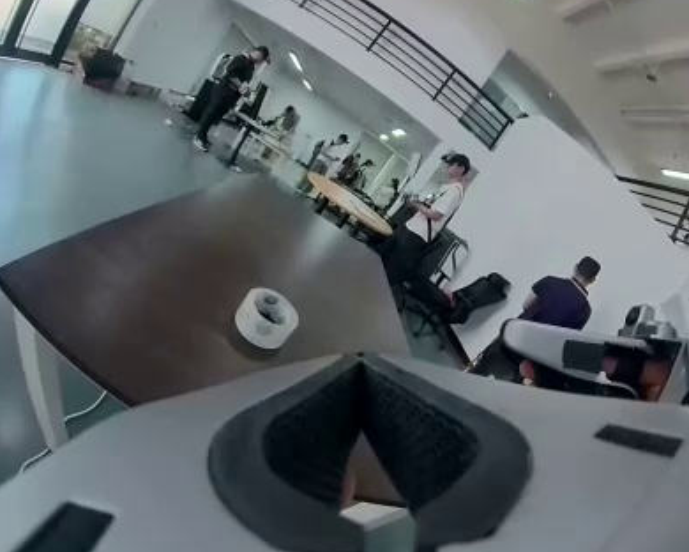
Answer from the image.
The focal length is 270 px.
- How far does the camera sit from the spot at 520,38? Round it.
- Its depth is about 343 centimeters.
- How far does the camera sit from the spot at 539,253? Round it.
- Its depth is about 277 centimeters.
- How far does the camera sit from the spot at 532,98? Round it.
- Its depth is about 458 centimeters.
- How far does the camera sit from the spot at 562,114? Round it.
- Its depth is about 435 centimeters.
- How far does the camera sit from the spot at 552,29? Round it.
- Its depth is about 317 centimeters.
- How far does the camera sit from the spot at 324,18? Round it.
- Its depth is about 346 centimeters.
